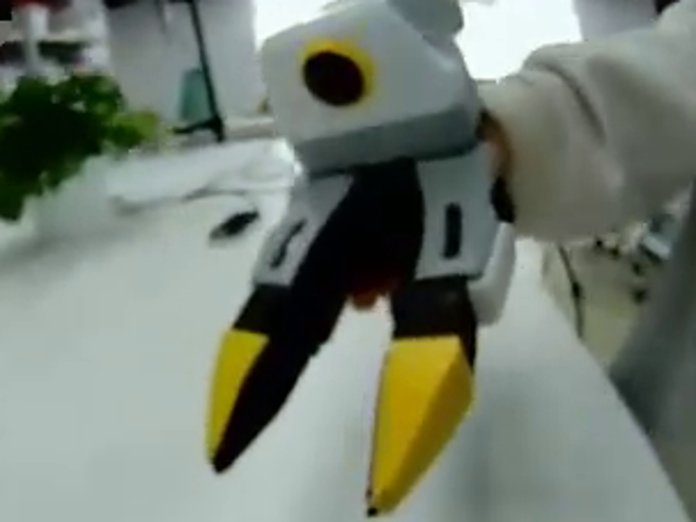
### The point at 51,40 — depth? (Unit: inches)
117.4

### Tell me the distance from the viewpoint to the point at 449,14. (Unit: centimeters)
16.8

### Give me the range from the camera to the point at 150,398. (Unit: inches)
11.0

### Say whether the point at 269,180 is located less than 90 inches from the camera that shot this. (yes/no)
yes

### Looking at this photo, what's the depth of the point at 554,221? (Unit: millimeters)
253

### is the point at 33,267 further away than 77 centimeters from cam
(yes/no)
no

